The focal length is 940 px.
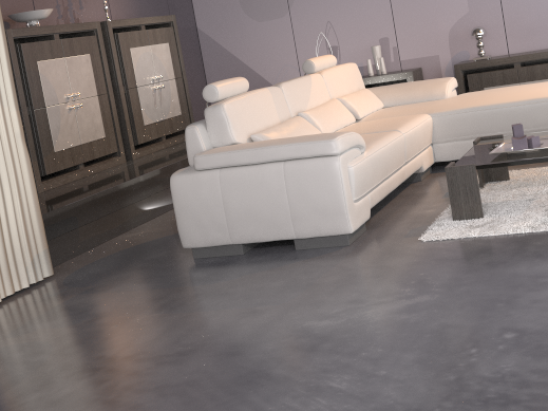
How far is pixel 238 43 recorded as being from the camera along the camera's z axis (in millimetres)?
9069

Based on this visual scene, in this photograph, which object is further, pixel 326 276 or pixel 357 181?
pixel 357 181

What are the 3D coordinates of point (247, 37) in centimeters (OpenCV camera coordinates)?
(-26, -163, 901)

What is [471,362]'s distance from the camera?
9.20ft

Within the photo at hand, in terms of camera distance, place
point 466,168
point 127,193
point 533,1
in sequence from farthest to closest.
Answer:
point 533,1
point 127,193
point 466,168

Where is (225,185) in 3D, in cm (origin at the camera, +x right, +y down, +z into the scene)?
(-24, -10, 468)

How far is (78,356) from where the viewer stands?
3.62 meters

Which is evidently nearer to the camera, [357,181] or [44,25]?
[357,181]

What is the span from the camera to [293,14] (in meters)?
8.78

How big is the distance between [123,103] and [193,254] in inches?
104

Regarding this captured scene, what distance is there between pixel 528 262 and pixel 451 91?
3156 mm

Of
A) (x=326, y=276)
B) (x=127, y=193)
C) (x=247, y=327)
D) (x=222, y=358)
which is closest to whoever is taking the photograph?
(x=222, y=358)

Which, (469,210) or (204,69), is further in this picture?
(204,69)

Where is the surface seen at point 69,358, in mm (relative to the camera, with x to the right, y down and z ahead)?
(-753, 560, 3614)

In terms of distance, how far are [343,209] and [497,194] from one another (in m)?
1.01

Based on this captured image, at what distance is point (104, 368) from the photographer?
342 cm

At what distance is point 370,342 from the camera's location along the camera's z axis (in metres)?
3.14

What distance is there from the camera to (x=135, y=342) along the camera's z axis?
12.0ft

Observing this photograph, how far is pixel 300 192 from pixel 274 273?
45 cm

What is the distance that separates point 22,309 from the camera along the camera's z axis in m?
4.51

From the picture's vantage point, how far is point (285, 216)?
4.59 metres

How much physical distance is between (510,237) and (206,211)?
59.9 inches

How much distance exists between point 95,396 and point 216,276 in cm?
134
